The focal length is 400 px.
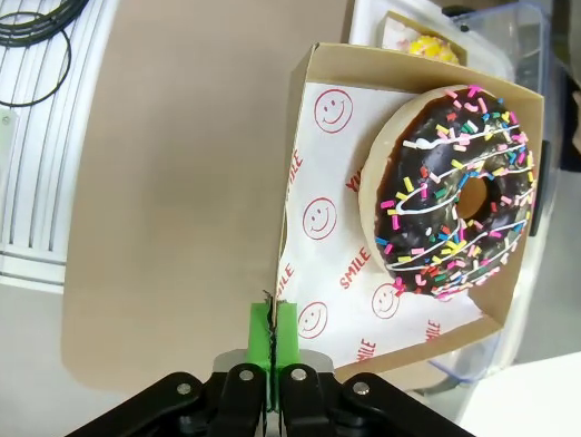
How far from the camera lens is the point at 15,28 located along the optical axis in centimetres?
40.3

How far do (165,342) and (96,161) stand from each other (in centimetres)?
20.9

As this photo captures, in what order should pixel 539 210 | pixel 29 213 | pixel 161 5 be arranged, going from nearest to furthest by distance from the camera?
pixel 539 210, pixel 161 5, pixel 29 213

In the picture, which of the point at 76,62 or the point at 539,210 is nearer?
the point at 539,210

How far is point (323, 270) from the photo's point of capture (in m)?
0.176

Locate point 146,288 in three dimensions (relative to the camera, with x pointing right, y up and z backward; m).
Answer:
(-0.151, -0.073, -0.401)

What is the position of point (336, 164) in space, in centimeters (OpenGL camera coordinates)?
(2.0, 2.3, -16.9)

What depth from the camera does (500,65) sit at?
0.531 m

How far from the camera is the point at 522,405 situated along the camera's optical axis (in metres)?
0.801

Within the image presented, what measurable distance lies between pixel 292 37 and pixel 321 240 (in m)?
0.325

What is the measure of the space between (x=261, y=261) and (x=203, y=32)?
255 mm

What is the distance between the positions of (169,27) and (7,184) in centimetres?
30.5

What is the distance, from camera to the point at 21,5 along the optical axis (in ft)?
1.319

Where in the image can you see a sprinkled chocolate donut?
(456, 190)

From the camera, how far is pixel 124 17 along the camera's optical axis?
13.67 inches

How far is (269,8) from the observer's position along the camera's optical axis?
403mm

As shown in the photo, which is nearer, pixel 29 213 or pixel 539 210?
pixel 539 210

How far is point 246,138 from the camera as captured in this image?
1.371 feet
